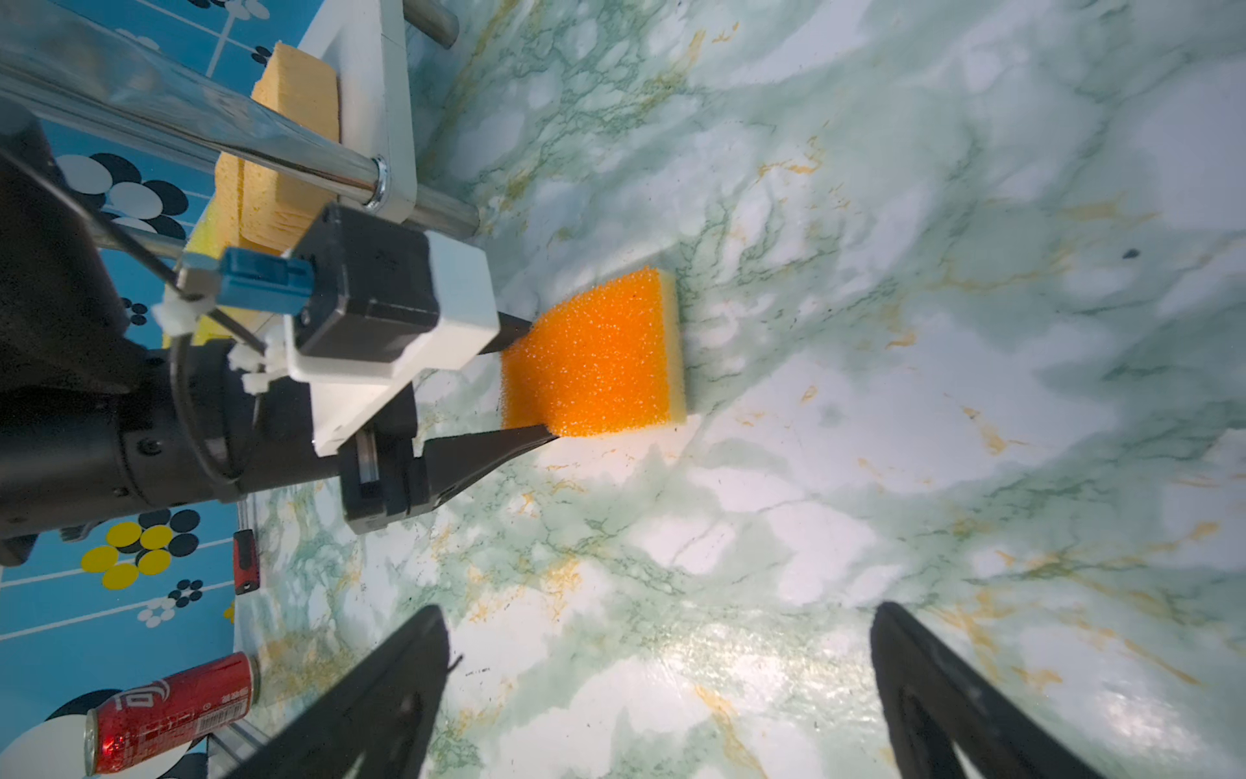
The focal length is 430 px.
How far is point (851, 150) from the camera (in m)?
0.175
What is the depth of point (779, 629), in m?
0.178
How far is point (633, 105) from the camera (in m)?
0.240
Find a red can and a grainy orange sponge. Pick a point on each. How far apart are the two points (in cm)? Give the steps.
Red can: pixel (162, 715), depth ≈ 43.2 cm
Grainy orange sponge: pixel (594, 369), depth ≈ 21.4 cm
Gap across the image ≈ 55.8 cm
Depth gap = 43.2 - 21.4 = 21.8 cm
Distance = sqrt(gap across the image^2 + depth gap^2) = sqrt(55.8^2 + 21.8^2) = 59.9 cm
